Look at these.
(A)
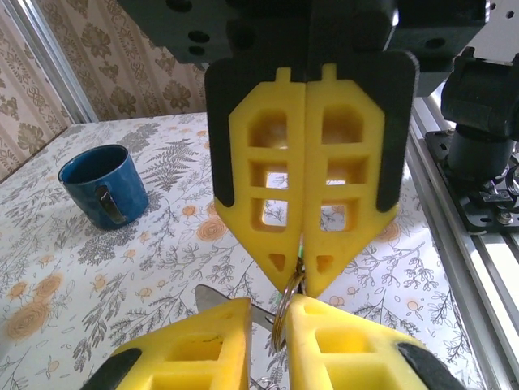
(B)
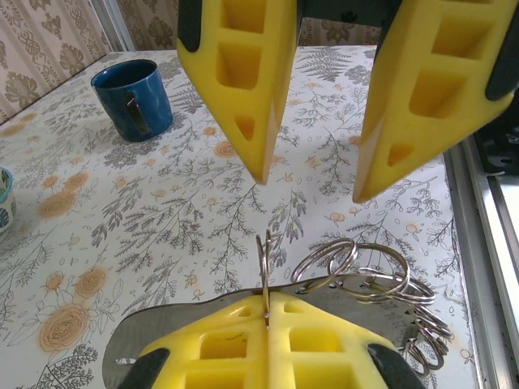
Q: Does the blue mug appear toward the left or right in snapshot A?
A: left
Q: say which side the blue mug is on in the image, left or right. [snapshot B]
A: left
